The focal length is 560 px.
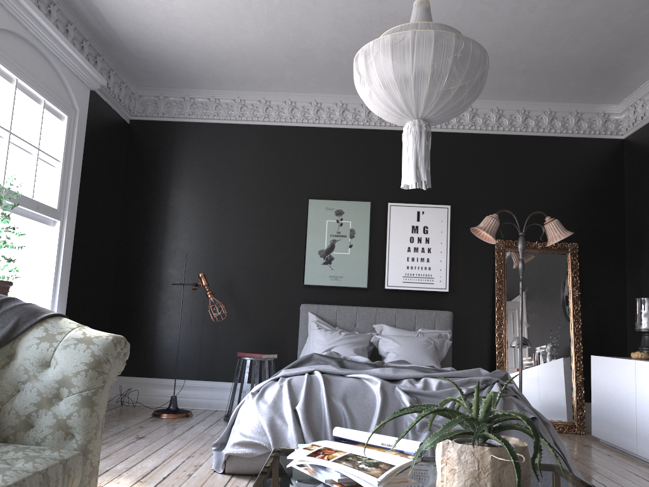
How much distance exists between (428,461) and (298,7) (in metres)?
4.32

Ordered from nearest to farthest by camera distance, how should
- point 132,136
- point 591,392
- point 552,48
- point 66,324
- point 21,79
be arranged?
point 66,324, point 21,79, point 552,48, point 591,392, point 132,136

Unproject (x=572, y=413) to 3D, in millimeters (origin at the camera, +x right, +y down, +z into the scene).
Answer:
(2799, 1786, 6339)

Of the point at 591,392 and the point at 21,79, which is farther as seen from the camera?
the point at 591,392

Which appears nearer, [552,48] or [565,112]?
[552,48]

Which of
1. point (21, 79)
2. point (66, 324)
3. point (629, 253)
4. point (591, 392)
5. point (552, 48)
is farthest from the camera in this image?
point (629, 253)

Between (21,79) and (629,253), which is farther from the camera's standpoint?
(629,253)

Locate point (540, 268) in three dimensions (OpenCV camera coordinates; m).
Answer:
(2.57, 0.16, 6.70)

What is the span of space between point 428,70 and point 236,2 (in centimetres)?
286

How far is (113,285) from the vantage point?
6879 mm

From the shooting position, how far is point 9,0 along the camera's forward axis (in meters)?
4.24

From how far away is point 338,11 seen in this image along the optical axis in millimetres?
5151

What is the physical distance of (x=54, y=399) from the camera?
265 cm

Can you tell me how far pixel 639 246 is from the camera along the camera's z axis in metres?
6.44

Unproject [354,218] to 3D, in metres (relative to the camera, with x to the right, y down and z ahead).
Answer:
(0.37, -0.44, 6.85)

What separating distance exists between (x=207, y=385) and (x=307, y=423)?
10.6ft

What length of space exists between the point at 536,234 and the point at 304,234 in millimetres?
2815

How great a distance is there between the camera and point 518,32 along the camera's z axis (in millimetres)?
5349

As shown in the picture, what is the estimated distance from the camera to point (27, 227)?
5414mm

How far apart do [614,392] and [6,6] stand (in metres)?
6.31

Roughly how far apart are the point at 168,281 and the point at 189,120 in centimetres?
204

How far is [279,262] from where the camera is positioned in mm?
6856

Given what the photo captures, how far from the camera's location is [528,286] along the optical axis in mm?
6657
